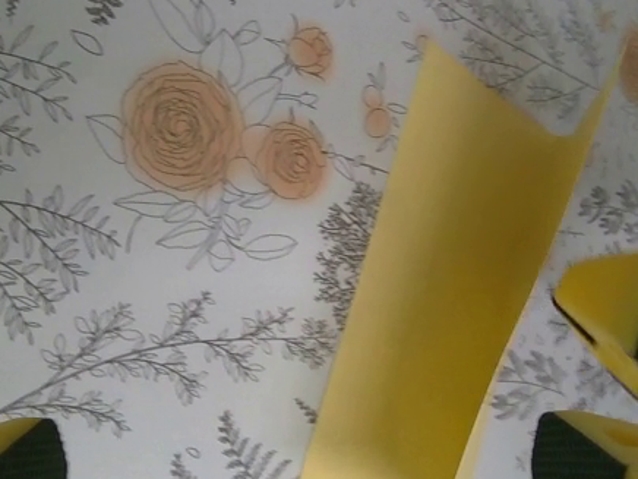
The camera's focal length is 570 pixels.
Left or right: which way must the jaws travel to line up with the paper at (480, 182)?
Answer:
Right
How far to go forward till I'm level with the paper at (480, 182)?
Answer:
Around 17.0 cm
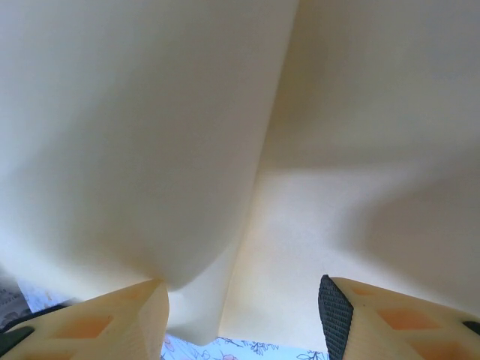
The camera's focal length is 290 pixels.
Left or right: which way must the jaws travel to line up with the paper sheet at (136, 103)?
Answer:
Left
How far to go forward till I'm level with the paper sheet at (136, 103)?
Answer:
Around 3.8 cm
